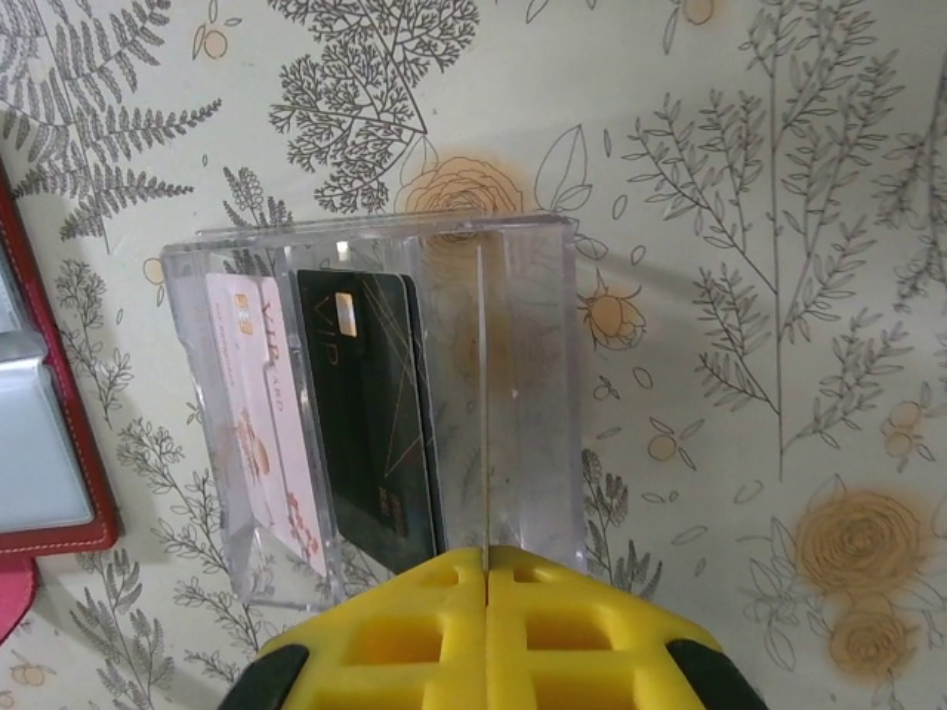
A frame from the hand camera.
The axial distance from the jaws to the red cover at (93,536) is 95 mm.
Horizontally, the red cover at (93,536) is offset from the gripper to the left.
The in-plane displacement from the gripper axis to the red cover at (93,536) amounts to 143 mm to the left and 79 mm down.
